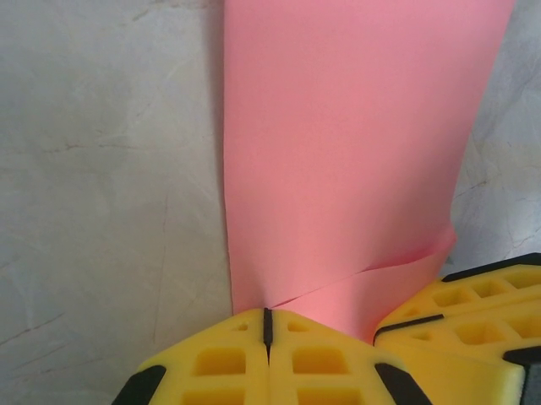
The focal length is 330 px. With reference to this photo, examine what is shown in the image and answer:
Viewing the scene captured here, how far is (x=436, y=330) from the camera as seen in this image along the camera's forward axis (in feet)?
0.32

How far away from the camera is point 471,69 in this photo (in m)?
0.12

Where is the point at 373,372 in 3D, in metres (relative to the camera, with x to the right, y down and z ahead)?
(0.020, 0.031, 0.060)

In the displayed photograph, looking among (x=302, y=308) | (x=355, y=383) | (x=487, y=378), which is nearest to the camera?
(x=355, y=383)

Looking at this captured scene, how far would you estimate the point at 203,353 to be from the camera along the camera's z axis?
69 millimetres

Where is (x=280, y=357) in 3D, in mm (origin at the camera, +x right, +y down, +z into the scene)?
(3, 31, 66)

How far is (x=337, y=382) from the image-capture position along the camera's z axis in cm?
5.8

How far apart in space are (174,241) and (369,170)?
6.4 cm

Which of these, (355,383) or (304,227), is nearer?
(355,383)

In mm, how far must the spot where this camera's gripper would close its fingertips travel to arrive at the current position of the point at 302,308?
13

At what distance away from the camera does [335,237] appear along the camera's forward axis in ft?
0.34

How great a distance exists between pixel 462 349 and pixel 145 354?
0.263 feet

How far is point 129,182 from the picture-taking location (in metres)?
0.07

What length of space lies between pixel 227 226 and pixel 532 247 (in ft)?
0.64

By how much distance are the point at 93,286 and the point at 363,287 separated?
82 millimetres

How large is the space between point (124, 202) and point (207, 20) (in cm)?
4.2

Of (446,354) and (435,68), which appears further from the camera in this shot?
(435,68)

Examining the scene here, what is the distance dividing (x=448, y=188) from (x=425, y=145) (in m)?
0.03

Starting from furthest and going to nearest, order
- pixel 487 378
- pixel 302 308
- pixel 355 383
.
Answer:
pixel 302 308 → pixel 487 378 → pixel 355 383

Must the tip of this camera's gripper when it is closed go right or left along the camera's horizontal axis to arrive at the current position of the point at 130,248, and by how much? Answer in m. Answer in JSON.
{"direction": "left", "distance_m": 0.030}

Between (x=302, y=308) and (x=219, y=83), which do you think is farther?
(x=302, y=308)

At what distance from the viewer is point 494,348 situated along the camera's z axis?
0.08m

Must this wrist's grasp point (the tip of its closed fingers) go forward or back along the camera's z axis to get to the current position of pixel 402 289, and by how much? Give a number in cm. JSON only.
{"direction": "forward", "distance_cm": 2.4}

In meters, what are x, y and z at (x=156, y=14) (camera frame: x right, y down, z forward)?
(-0.021, -0.037, 0.065)

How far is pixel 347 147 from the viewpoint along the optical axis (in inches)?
3.85

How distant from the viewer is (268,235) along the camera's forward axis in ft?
0.29

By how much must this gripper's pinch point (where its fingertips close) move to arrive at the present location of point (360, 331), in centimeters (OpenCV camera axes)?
(3.2, 0.9, 2.0)
